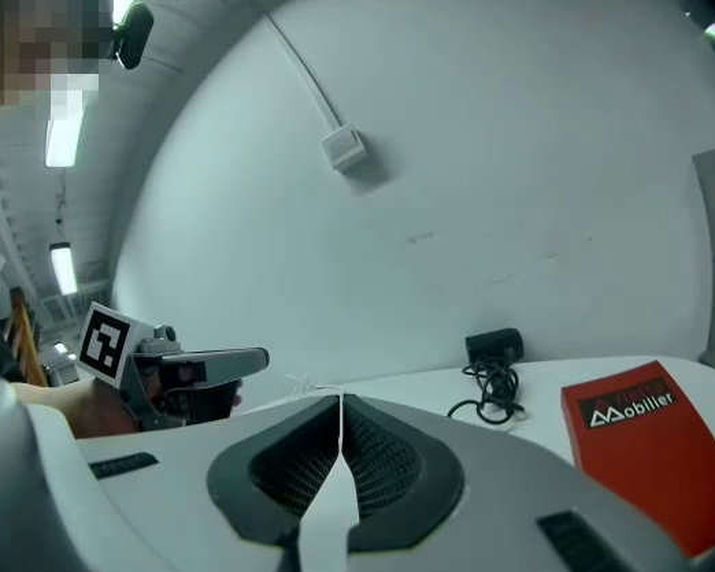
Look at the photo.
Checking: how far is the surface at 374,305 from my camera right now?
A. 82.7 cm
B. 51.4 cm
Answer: B.
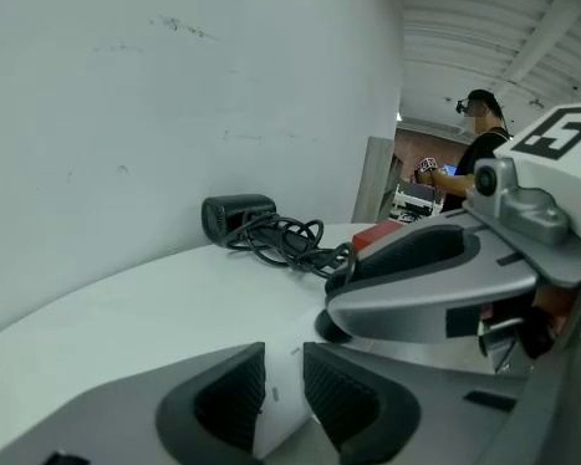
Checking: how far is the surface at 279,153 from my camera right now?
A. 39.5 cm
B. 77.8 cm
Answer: A.
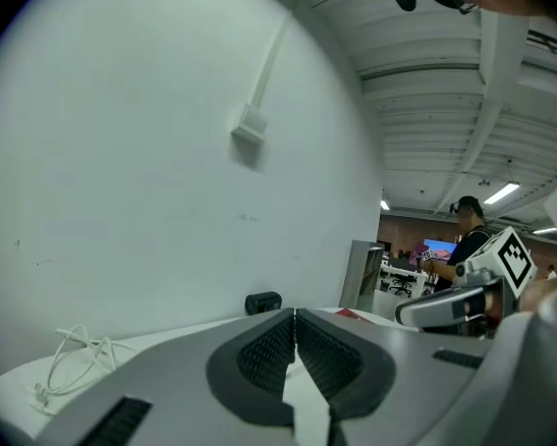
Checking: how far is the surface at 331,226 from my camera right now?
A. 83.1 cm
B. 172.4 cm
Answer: A.
